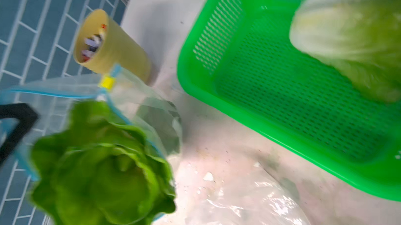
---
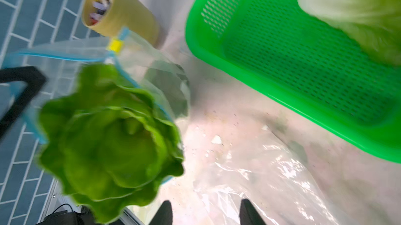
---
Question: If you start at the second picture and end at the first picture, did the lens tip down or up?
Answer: up

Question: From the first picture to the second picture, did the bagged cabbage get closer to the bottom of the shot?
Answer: no

